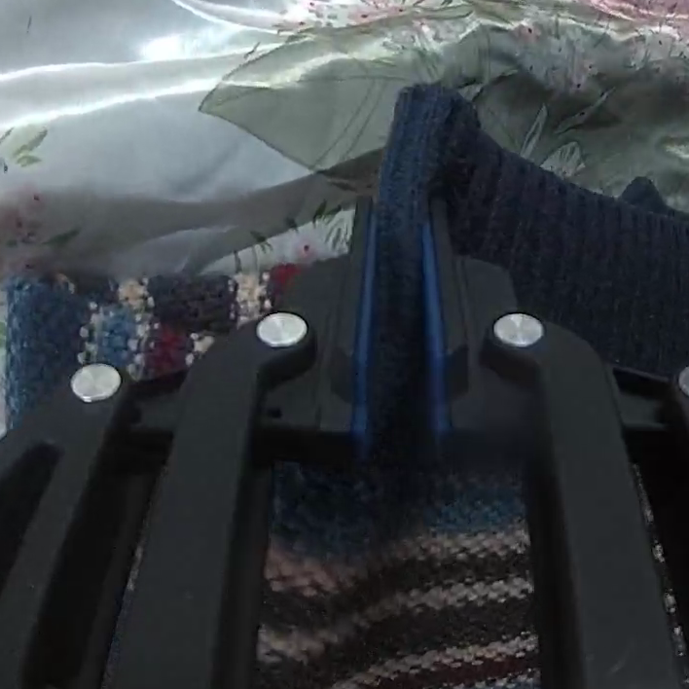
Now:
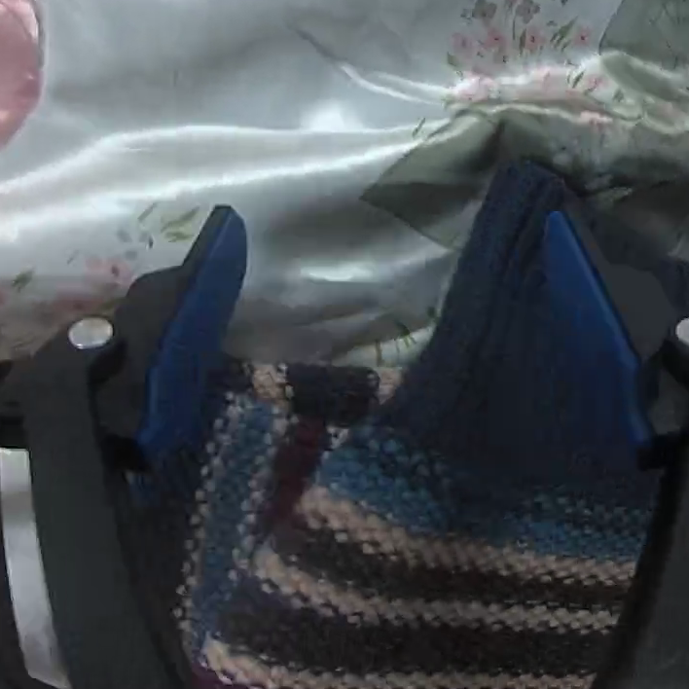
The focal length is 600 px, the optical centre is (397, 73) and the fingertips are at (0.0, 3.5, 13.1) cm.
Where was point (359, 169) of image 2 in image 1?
[197, 91]
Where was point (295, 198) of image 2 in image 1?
[138, 120]
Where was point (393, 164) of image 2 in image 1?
[228, 82]
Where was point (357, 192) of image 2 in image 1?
[196, 107]
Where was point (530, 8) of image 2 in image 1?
out of view
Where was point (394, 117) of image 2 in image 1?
[228, 42]
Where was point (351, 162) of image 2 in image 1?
[189, 85]
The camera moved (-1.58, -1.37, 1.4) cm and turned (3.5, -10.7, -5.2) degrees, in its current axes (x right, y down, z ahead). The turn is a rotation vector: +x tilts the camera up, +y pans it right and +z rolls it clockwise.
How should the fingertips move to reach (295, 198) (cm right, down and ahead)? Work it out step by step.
Match in image 1: (138, 120)
Lens distortion: large, but it has little effect on this depth
Without the rotation = (138, 120) rotated by (-3.5, 10.7, 5.2) degrees = (257, 136)
Parallax in y = 136 − 198 = -62 px
Pixels from centre = 136 − 73 = 63 px
Depth = (focal length × move down − pixels from centre × move ahead) ÷ parallax = (600 × (-1.37) − 63 × 1.4) ÷ (-62) = (-822 − 88.2) ÷ (-62) = -910.2 ÷ (-62) = 14.7 cm
Right of the camera = (x − centre x) × depth ÷ focal length = (295 − 397) × 14.7 ÷ 600 = -2.5 cm
Down from the camera = (y − centre y) × depth ÷ focal length = (198 − 73) × 14.7 ÷ 600 = 3.1 cm
Offset = (right, down, depth) − fingertips = (-2.5, 3.1, 14.7) − (0.0, 3.5, 13.1) = (-2.5, -0.4, 1.6) cm
Would the fingertips close on that exact spot? no
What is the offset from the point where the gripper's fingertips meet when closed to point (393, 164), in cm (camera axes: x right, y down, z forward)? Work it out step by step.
Match in image 1: (228, 82)
Lens distortion: small
Without the rotation = (228, 82) rotated by (-3.5, 10.7, 5.2) degrees = (342, 108)
Parallax in y = 108 − 164 = -56 px
Pixels from centre = 108 − 73 = 35 px
Depth = (focal length × move down − pixels from centre × move ahead) ÷ parallax = (600 × (-1.37) − 35 × 1.4) ÷ (-56) = (-822 − 49) ÷ (-56) = -871 ÷ (-56) = 15.6 cm
Right of the camera = (x − centre x) × depth ÷ focal length = (393 − 397) × 15.6 ÷ 600 = -0.1 cm
Down from the camera = (y − centre y) × depth ÷ focal length = (164 − 73) × 15.6 ÷ 600 = 2.4 cm
Offset = (right, down, depth) − fingertips = (-0.1, 2.4, 15.6) − (0.0, 3.5, 13.1) = (-0.1, -1.1, 2.5) cm
Would the fingertips close on that exact spot? no
